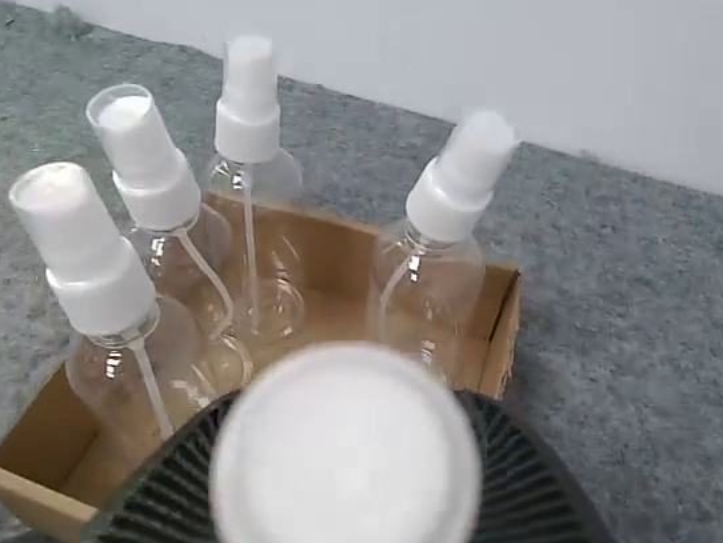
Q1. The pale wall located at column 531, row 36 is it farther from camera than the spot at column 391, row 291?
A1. yes

